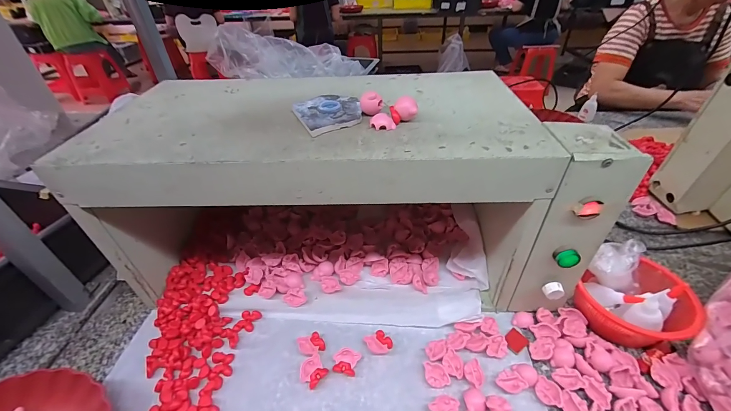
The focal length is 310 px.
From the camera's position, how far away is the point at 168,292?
1.699ft

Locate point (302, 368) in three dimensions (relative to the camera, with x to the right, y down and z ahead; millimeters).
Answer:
(-87, 224, 431)

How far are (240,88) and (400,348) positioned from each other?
0.49 meters

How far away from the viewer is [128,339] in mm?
489

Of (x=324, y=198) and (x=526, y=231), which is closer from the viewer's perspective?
(x=324, y=198)

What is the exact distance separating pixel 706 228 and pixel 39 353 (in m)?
1.19

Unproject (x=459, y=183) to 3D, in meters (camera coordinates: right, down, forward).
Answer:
(0.104, -0.025, 0.345)

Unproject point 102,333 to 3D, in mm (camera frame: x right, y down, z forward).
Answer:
(-423, 205, 503)

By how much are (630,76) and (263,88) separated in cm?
123.6

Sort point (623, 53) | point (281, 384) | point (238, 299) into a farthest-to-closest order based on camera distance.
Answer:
point (623, 53)
point (238, 299)
point (281, 384)

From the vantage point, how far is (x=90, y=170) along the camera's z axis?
34.8 centimetres

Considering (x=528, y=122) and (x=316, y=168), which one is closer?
(x=316, y=168)

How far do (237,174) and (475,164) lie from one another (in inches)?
10.16

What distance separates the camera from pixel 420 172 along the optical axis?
1.114 feet

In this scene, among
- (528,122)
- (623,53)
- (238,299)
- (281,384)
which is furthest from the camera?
(623,53)

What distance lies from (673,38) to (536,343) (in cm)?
121.6

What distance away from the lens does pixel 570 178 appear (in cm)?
33.9

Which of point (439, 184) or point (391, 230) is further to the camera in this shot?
point (391, 230)

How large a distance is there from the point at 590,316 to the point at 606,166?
0.26m

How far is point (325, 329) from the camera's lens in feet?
1.60

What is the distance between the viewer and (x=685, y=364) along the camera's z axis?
409 mm

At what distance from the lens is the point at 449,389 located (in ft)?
1.37

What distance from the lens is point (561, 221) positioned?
0.38 metres
